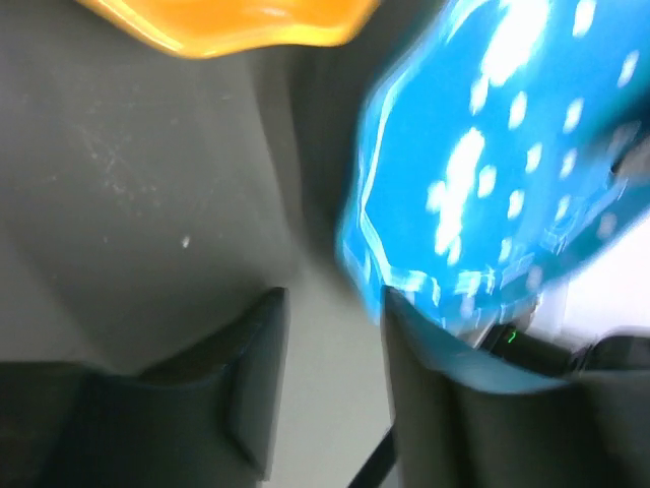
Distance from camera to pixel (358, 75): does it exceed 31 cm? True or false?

False

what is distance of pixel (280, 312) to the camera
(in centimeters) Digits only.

13.1

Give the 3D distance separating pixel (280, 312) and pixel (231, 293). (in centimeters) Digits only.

2.1

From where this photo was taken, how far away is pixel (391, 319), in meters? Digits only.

0.117

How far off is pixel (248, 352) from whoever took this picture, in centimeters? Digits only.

8.6

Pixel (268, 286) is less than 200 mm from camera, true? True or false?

True

